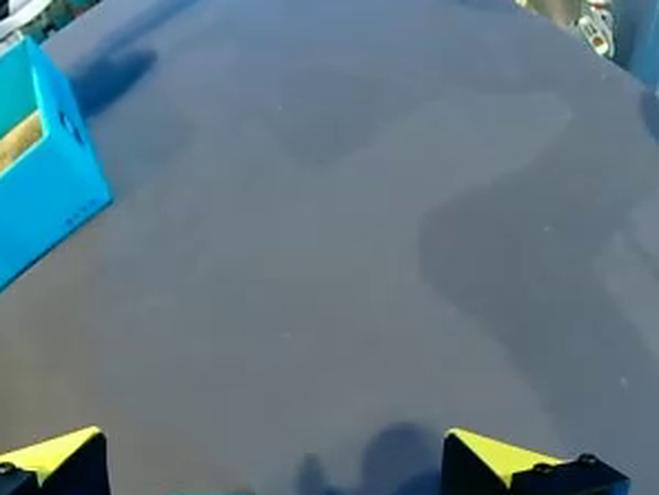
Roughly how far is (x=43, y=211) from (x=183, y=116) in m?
0.232

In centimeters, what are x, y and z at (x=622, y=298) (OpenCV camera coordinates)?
(27.7, 4.5, 37.8)

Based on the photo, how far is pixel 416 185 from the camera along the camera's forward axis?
481 millimetres

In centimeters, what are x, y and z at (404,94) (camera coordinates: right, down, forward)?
(9.5, -18.6, 54.7)

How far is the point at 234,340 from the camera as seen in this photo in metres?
0.436

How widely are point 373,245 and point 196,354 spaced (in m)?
0.204

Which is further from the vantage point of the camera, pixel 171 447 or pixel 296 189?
pixel 296 189

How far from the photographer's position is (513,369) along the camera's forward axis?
373 mm

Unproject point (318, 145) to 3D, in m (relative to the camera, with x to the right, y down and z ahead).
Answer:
(-0.012, -0.118, 0.535)

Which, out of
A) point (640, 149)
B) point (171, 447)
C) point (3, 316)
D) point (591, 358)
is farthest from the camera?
point (3, 316)

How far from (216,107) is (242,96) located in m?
0.039

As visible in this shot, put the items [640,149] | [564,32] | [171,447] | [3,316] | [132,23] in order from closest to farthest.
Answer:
[171,447]
[640,149]
[3,316]
[564,32]
[132,23]

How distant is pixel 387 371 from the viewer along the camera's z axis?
0.395 m

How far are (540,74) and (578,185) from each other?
173 mm

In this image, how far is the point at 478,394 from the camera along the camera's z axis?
36.9 cm

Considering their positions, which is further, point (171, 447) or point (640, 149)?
point (640, 149)

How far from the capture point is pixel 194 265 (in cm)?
48.8

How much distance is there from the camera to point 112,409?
42.3 centimetres

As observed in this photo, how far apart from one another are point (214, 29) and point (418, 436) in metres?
0.679

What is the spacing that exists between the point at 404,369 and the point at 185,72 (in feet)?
1.795

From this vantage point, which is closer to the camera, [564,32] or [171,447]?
[171,447]

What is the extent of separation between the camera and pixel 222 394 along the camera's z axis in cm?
41.3

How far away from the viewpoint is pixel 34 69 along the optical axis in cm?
53.1
